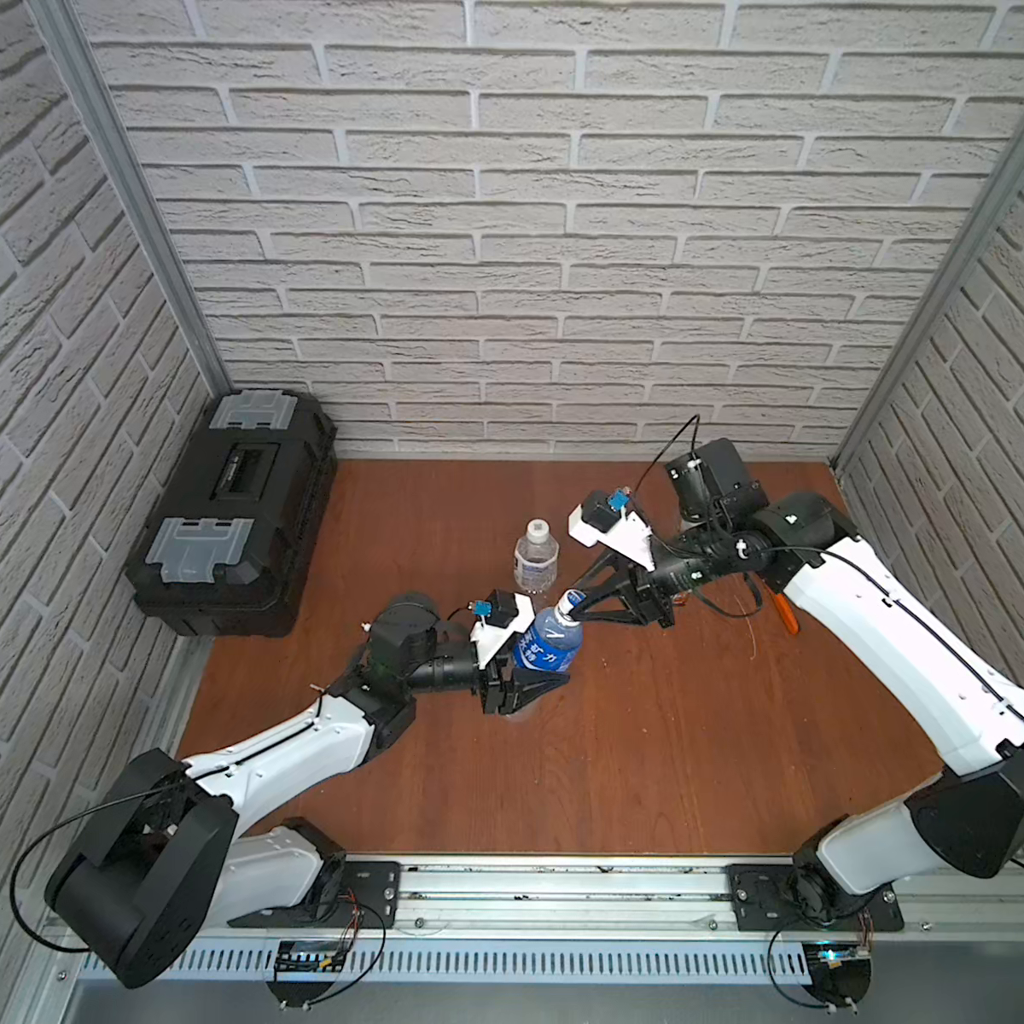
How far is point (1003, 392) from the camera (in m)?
0.858
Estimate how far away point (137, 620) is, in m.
0.906
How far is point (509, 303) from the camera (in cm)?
101.6
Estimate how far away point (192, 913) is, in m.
0.433
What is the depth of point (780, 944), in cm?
72.2
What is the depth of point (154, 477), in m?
0.945
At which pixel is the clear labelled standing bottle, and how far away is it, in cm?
(537, 561), 87.1 cm
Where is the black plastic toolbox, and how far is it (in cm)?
(228, 546), 87.0 cm
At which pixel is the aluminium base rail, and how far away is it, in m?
(503, 918), 0.761 m
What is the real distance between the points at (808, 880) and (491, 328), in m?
0.885
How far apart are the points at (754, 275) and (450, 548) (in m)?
0.669
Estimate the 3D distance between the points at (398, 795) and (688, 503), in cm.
56.1
